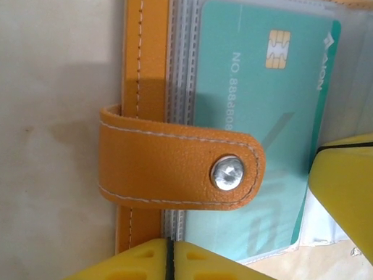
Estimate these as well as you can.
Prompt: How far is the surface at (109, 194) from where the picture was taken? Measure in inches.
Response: 2.7

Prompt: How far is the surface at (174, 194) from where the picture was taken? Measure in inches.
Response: 2.8

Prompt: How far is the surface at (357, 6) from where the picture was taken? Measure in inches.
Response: 4.2

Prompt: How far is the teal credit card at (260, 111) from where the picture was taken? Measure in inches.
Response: 3.6

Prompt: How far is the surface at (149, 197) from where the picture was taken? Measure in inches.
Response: 2.8

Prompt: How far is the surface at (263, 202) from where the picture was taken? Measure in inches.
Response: 4.1

